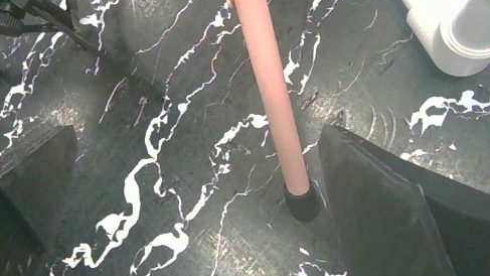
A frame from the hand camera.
the black tripod feet seen at (303, 204) lateral offset from jaws (centimetres; positive means right)	+6.5
TCP to the black tripod feet seen at (303, 204) along tool axis (centimetres)	3.1
